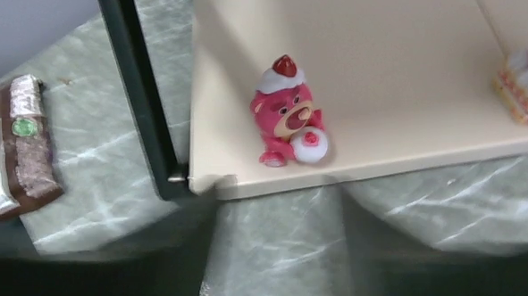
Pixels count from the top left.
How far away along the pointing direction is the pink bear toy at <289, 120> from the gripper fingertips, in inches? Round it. ~2 in
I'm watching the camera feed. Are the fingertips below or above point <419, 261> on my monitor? above
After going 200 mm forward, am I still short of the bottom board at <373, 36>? no
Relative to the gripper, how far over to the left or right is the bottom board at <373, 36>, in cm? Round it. right: 7 cm
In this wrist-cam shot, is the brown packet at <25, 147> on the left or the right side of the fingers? left
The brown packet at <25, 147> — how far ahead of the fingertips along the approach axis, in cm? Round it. ~8 cm
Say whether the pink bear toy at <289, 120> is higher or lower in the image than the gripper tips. higher
